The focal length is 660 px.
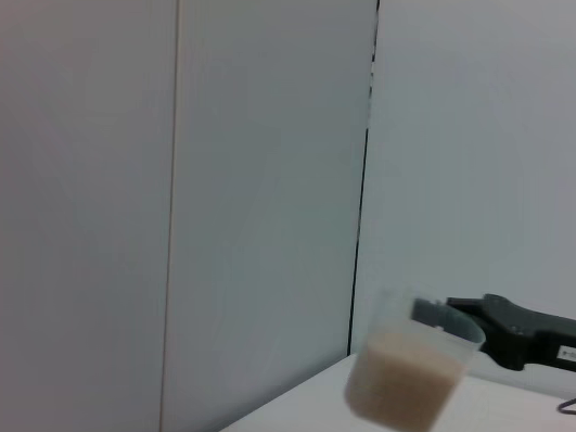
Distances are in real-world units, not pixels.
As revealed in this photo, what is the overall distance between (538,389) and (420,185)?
0.30m

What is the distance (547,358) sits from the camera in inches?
20.46

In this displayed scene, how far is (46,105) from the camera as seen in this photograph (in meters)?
0.45

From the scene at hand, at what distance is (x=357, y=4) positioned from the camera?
838 millimetres

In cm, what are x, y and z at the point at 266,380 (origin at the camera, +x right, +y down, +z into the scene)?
(-2.5, 18.9, 75.6)

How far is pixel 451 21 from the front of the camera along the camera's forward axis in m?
0.85

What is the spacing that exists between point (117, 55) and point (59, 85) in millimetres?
61

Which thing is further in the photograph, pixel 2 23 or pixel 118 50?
pixel 118 50

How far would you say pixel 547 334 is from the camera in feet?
1.70

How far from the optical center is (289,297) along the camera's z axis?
77.9 centimetres

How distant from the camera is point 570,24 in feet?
2.59

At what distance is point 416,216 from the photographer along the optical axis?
894 millimetres

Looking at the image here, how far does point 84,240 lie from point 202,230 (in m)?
0.14

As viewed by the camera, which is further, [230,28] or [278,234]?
[278,234]

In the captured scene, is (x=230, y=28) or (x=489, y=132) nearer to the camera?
(x=230, y=28)

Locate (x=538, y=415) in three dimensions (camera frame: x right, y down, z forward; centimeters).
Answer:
(28.6, 22.8, 76.5)

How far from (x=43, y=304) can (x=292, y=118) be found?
0.36 m
